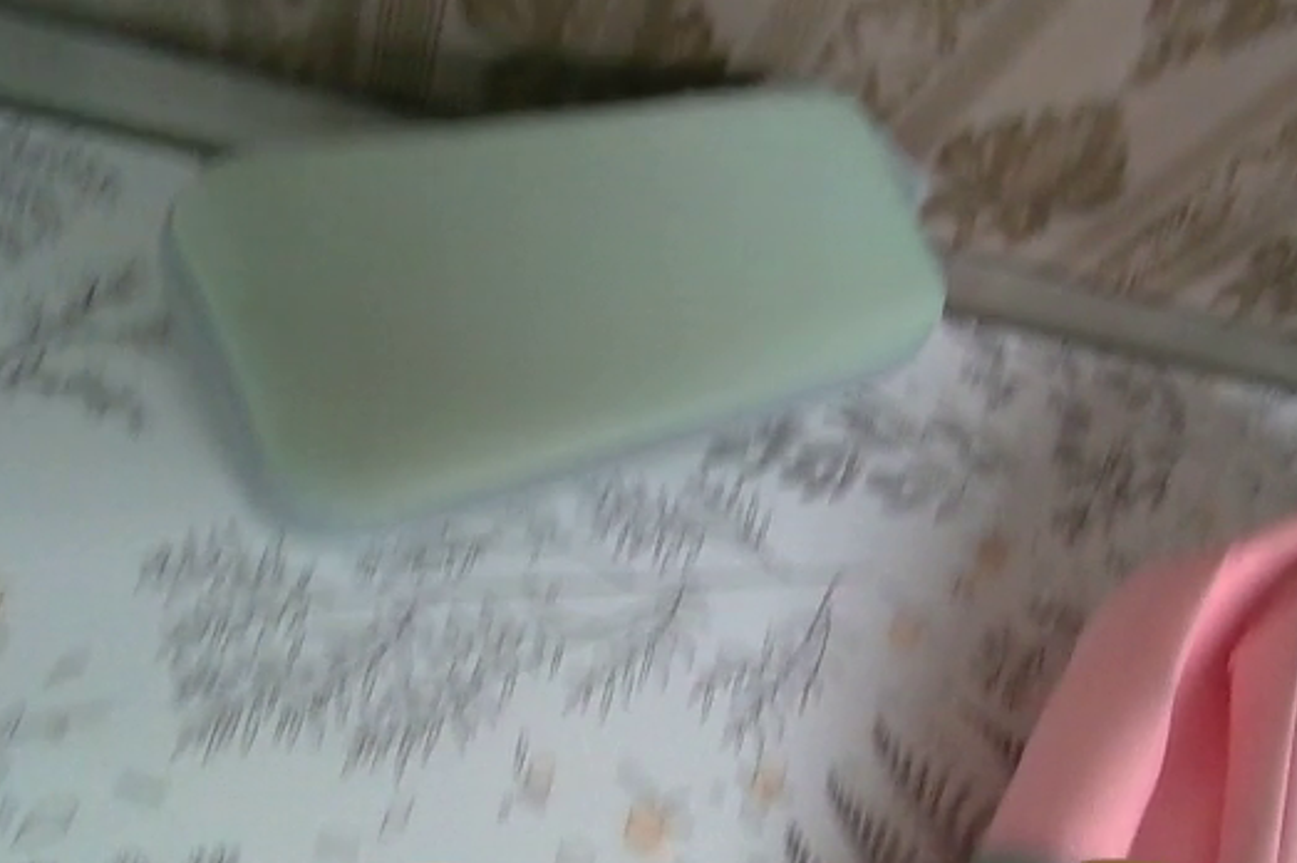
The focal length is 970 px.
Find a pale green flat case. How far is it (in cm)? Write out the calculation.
Position in the image: (559, 281)
Edges: (532, 116), (578, 463)
Span in the image = √((578 - 532)² + (463 - 116)²) = 350 px
Physical span ≈ 7.7 cm
Distance from the camera = focal length × physical span / span in the image = 970 × 7.7 / 350 = 21.3 cm
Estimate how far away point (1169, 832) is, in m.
0.206
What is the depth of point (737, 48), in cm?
24.6
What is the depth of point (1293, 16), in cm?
24.4
